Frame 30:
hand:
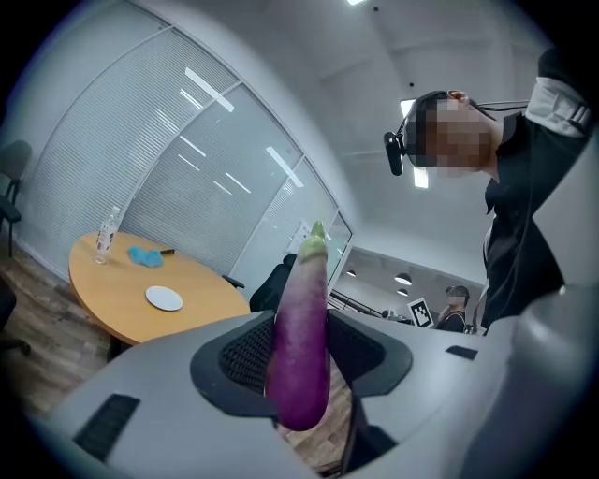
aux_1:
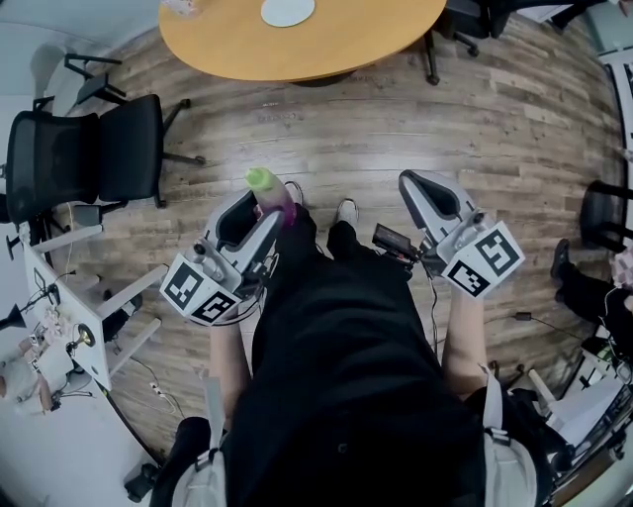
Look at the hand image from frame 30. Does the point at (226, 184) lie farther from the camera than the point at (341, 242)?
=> no
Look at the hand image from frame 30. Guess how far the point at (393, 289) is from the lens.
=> It's about 4.73 m away.
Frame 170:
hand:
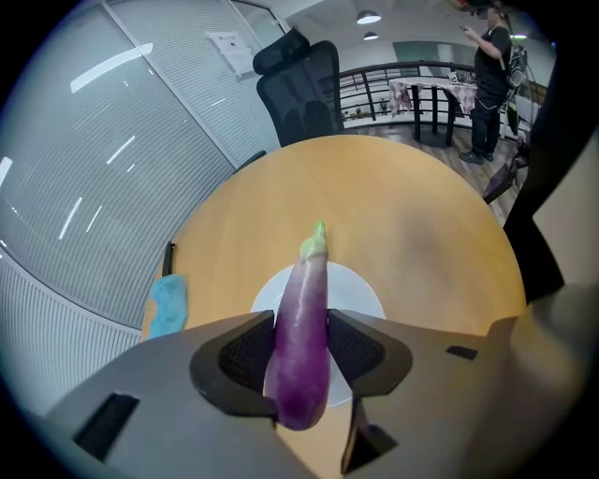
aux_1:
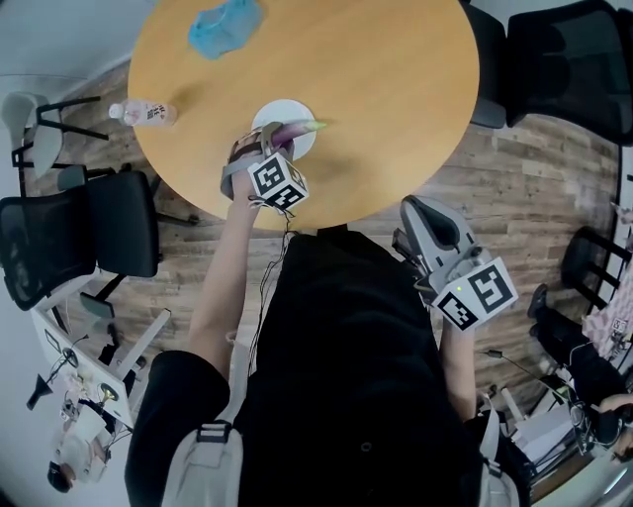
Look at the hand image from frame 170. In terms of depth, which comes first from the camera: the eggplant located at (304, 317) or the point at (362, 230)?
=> I'd say the eggplant located at (304, 317).
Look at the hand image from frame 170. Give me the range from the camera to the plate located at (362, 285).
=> Around 0.13 m.
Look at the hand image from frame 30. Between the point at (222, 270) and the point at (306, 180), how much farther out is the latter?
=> It's 0.48 m deeper.
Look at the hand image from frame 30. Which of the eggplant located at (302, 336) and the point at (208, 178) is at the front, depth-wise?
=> Should be the eggplant located at (302, 336).
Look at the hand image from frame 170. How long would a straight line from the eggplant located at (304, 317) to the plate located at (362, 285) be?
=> roughly 0.07 m
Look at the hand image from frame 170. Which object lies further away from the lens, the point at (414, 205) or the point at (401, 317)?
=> Probably the point at (414, 205).
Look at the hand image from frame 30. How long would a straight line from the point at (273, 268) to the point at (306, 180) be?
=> Around 1.23 m.
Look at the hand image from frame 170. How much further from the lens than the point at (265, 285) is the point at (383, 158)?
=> Around 0.05 m deeper.
